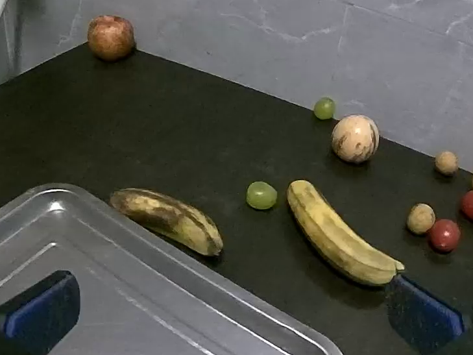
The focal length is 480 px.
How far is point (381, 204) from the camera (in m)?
0.463
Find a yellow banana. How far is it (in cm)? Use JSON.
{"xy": [334, 241], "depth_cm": 37.4}
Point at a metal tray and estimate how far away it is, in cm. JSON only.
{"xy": [165, 331], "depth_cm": 32.9}
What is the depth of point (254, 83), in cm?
61.8
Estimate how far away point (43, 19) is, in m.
0.754
